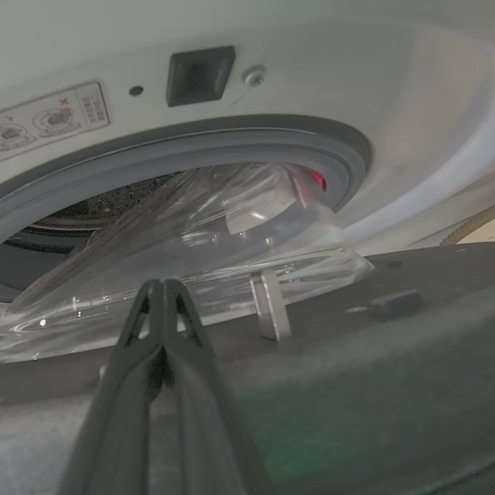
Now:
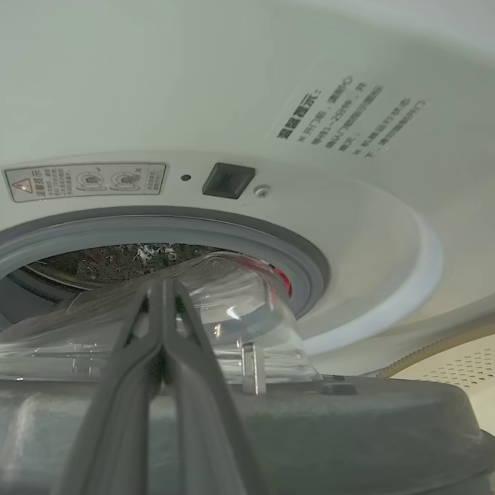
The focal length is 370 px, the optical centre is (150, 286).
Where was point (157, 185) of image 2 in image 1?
[101, 114]
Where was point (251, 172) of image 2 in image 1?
[228, 53]
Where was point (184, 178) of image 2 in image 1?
[135, 92]
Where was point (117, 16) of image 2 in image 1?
out of view
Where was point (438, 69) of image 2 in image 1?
out of view
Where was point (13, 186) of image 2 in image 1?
out of view
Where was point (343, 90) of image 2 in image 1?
out of view
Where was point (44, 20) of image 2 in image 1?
out of view
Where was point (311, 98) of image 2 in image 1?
out of view
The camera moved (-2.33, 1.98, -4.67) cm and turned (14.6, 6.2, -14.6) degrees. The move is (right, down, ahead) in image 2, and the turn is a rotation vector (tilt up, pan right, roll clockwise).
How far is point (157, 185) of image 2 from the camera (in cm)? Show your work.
Match in image 1: (101, 114)
Lens distortion: small
Without the rotation = (101, 114) rotated by (-14.6, -6.2, 14.6) degrees = (96, 205)
Shift in x = 96 - 157 = -61 px
Pixels from centre = 96 - 150 = -54 px
Depth = (focal length × move right - pixels from centre × move ahead) / shift = (370 × (-2.33) - (-54) × (-4.67)) / (-61) = (-862.1 - 252.18) / (-61) = -1114.28 / (-61) = 18.3 cm
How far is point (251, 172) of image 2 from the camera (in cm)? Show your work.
Match in image 1: (228, 53)
Lens distortion: small
Without the rotation = (228, 53) rotated by (-14.6, -6.2, 14.6) degrees = (219, 189)
Shift in x = 219 - 251 = -32 px
Pixels from centre = 219 - 150 = 69 px
Depth = (focal length × move right - pixels from centre × move ahead) / shift = (370 × (-2.33) - 69 × (-4.67)) / (-32) = (-862.1 - (-322.23)) / (-32) = -539.87 / (-32) = 16.9 cm
